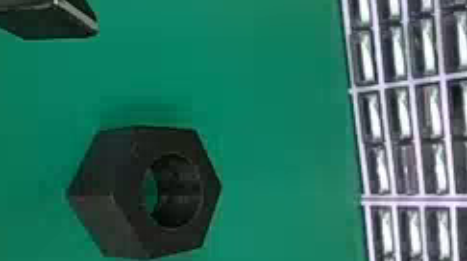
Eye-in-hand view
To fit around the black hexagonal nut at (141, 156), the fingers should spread 10.0 centimeters.
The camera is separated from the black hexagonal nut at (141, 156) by 25.8 centimeters.
